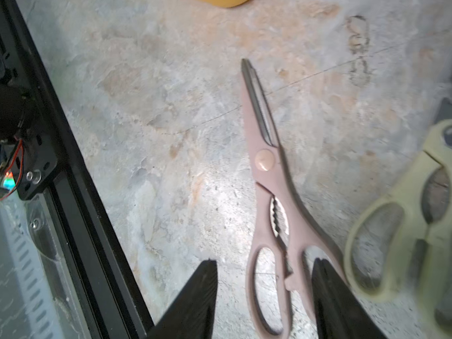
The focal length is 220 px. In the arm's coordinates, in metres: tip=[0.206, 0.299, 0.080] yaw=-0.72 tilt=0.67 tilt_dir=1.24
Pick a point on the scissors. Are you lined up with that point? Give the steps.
Scissors: at (269, 168)
Spot straight below the gripper: (288, 234)
Error right in the image: about -0.014 m
Error up in the image: about 0.045 m
Image right, in the arm's axes = (cos(yaw), sin(yaw)) = (cos(-0.72), sin(-0.72)) = (0.752, -0.659)
Image up, in the arm's axes = (-sin(yaw), cos(yaw)) = (0.659, 0.752)
Move = error right * image right + error up * image up = -0.014 * (0.752, -0.659) + 0.045 * (0.659, 0.752) = (0.019, 0.043) m
Target = tip + move = (0.206, 0.299) + (0.019, 0.043) = (0.225, 0.342) m
Length of the move = sqrt(0.019^2 + 0.043^2) = 0.047 m
Lined up (within 0.02 m)? 0.047 >= 0.02, so no
